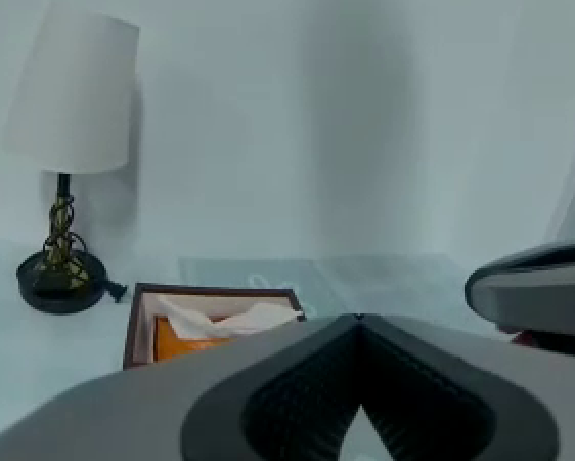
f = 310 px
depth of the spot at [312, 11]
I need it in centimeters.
Around 46.2 cm
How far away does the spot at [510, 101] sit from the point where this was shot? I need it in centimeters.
Around 65.4 cm
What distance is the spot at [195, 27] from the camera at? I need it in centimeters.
Around 42.7 cm
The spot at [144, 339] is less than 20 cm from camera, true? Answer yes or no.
No
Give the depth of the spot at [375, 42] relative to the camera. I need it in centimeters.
Around 52.2 cm
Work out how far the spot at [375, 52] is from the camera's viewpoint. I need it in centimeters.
Around 53.3 cm
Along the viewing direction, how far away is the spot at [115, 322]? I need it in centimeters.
Around 42.5 cm
